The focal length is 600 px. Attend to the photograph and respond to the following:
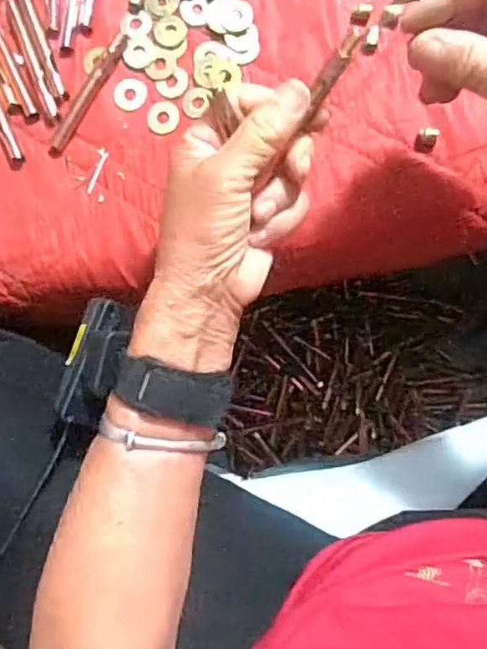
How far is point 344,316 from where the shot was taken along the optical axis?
0.74 metres

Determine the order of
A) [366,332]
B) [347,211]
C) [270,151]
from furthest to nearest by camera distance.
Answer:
1. [366,332]
2. [347,211]
3. [270,151]

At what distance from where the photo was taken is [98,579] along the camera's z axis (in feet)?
0.95

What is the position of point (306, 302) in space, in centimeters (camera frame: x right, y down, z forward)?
(7.9, -2.8, 75.9)

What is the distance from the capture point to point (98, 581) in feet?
0.95

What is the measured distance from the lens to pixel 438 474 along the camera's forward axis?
19.34 inches

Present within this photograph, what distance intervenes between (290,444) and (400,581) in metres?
0.40

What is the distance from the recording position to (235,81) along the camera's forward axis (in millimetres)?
386

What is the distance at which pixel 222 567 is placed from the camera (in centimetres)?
44.3

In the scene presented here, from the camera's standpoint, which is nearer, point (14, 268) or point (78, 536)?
point (78, 536)

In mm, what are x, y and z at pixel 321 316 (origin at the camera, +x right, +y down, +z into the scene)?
(95, -11, 746)

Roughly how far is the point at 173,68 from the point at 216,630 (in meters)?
0.38

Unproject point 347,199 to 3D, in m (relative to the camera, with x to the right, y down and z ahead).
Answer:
(0.066, -0.080, 0.382)

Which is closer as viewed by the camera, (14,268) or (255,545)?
(14,268)

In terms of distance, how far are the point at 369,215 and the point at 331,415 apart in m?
0.39

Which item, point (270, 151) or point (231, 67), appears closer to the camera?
point (270, 151)

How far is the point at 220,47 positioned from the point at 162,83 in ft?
0.15

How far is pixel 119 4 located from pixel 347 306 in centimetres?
46.4

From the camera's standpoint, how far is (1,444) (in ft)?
1.25

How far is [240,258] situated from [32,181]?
0.17m

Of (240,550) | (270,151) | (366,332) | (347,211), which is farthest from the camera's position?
(366,332)

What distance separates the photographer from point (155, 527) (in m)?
0.30

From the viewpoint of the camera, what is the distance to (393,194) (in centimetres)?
38.7
